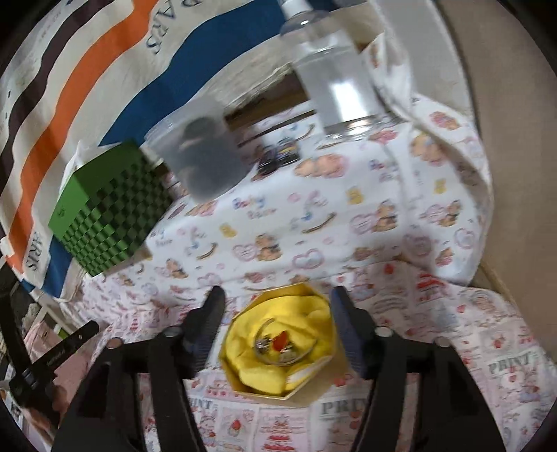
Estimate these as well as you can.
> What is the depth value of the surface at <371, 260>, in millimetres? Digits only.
237
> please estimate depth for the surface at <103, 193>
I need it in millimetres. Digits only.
194
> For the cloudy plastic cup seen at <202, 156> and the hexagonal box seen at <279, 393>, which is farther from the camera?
cloudy plastic cup
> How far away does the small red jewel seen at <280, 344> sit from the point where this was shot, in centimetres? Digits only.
19.1
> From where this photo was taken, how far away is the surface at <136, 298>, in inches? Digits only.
13.0
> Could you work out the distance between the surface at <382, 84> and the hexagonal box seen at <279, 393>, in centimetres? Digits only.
29.4
